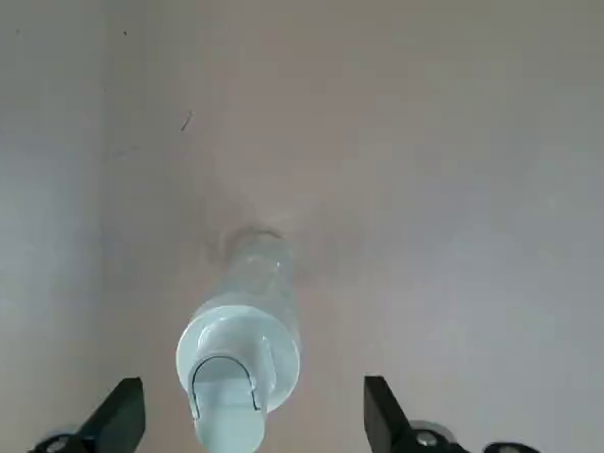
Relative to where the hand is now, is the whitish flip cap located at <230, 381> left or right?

Left

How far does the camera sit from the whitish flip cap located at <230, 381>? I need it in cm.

Roughly 15.8 cm

